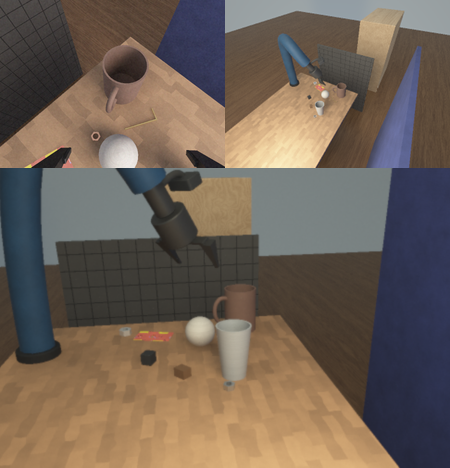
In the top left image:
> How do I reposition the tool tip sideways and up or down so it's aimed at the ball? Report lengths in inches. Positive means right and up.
-0.3, -2.5
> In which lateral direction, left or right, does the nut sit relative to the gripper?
left
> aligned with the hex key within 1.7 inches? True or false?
false
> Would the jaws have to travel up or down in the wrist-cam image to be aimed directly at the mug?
up
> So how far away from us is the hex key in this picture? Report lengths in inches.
13.1
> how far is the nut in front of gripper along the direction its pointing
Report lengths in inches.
6.5
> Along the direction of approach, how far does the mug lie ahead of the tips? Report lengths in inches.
9.3
